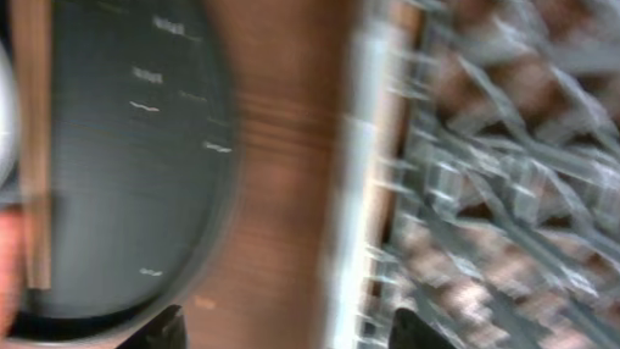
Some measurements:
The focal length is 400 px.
(1) Compute the lateral displacement of the carrot from the center of the fingertips.
Solution: 225 mm left
(2) how far to the chopsticks from the fingertips
Solution: 299 mm
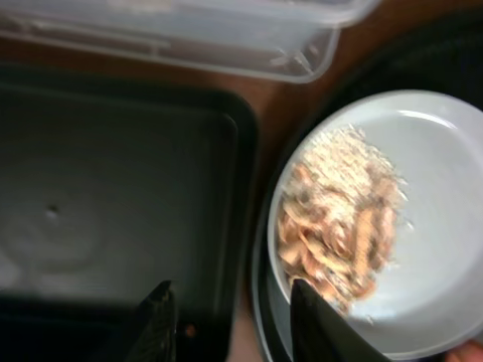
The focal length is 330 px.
(3) Compute the lateral displacement of the shallow black tray at 65,202 from the center of the fingertips.
Solution: 120 mm left
(4) how far to the plate at 457,202 from the fingertips
Solution: 219 mm
